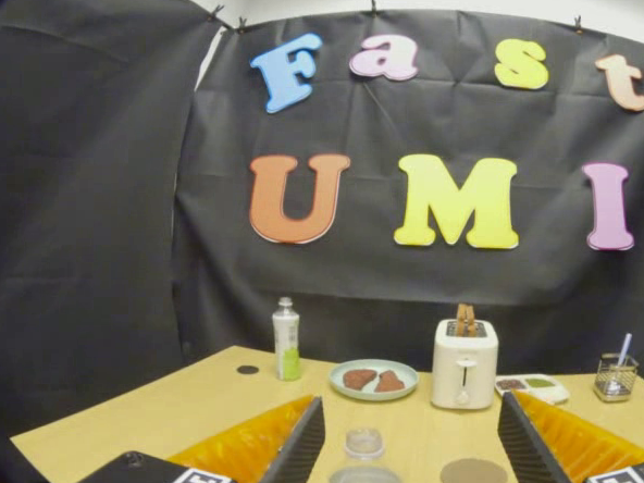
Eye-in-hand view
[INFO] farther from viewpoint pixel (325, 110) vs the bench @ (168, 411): pixel (325, 110)
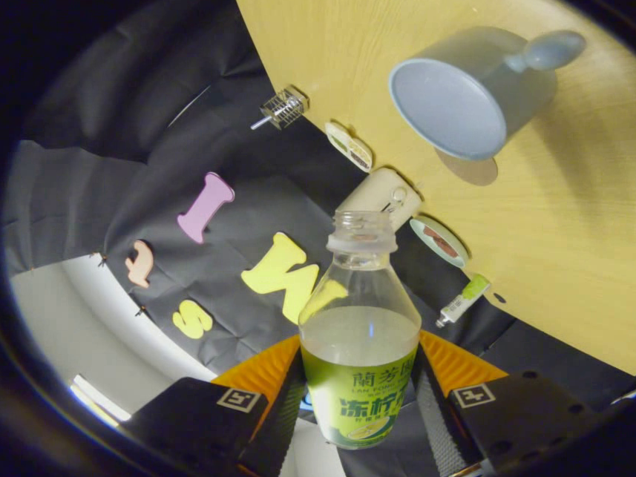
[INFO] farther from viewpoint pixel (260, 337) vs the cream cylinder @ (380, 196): pixel (260, 337)
